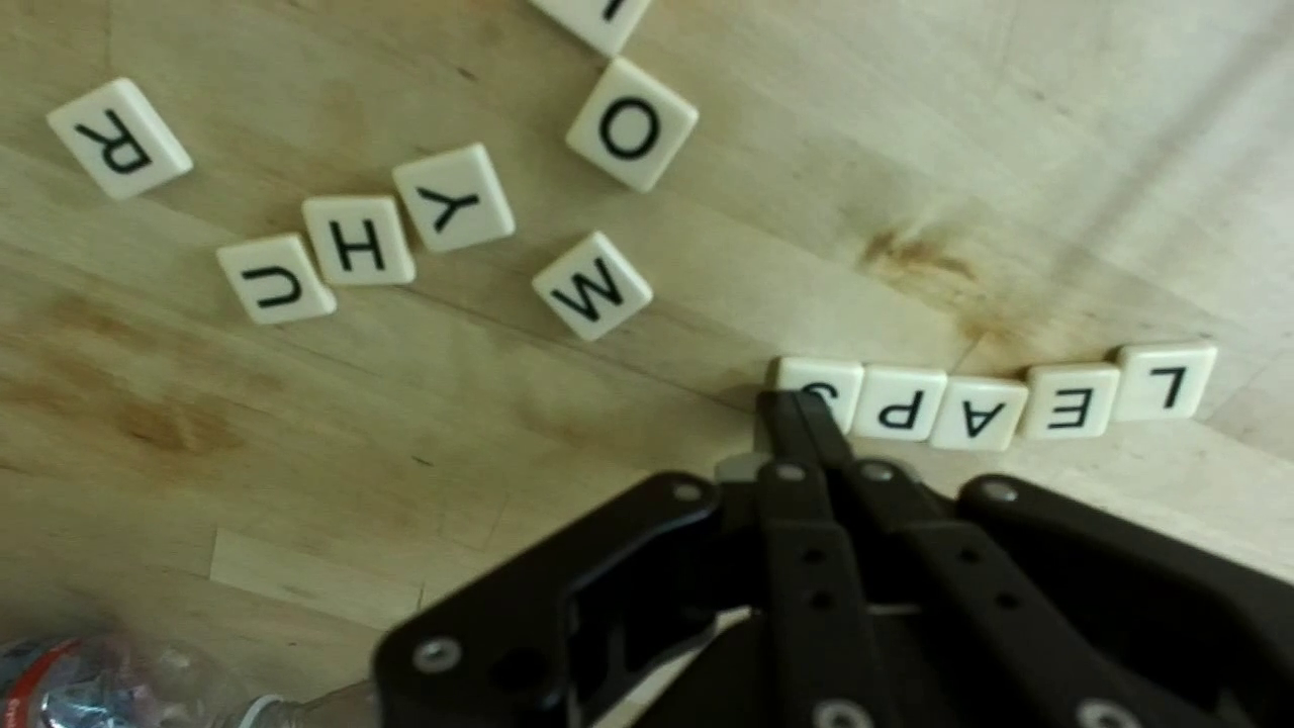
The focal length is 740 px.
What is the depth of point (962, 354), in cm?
16.5
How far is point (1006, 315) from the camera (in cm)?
16.0
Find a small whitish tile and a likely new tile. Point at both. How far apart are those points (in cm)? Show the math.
Small whitish tile: pixel (590, 286), depth ≈ 15.5 cm
Likely new tile: pixel (109, 127), depth ≈ 14.0 cm
Gap in the image plane ≈ 9.4 cm
Depth gap = 15.5 − 14.0 = 1.5 cm
Total distance = √(gap in the image plane² + depth gap²) = √(9.4² + 1.5²) = 9.5 cm
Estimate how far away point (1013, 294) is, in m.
0.16
